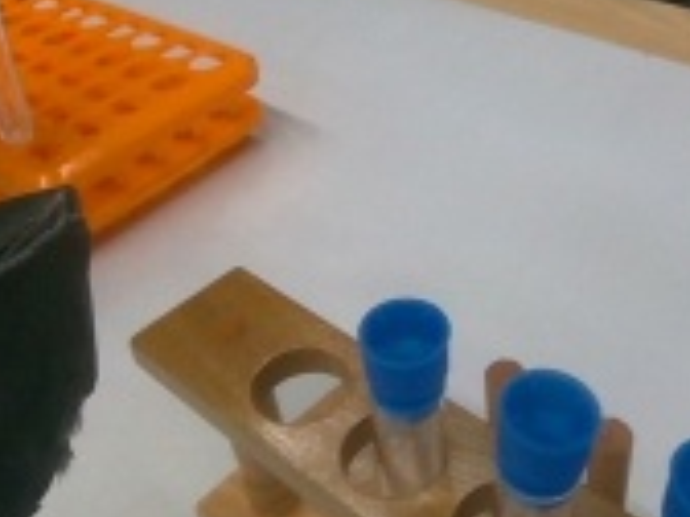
Given the wooden rack at pixel (244,359) and pixel (129,367), return the one farther from the camera.
A. pixel (129,367)
B. the wooden rack at pixel (244,359)
A
At what distance from the camera does pixel (92,223) appear?
A. 8.9in
B. 25.6in
C. 15.1in
D. 43.3in
C
Does pixel (622,203) lie beyond 6in of the camera?
A. No
B. Yes
B
Where along the depth axis is pixel (297,63), counting from the camera?
A. 29.7in
B. 19.8in
C. 13.2in
B
When you look at this photo, can you tell me which of the two, pixel (416,121) or pixel (125,391), is positioned farther away from the camera that took it?
A. pixel (125,391)
B. pixel (416,121)
B
Work out how far pixel (92,223) is from the wooden rack at pixel (244,359).
A. 25.0in
B. 13.6in
C. 4.1in
D. 7.5in
D
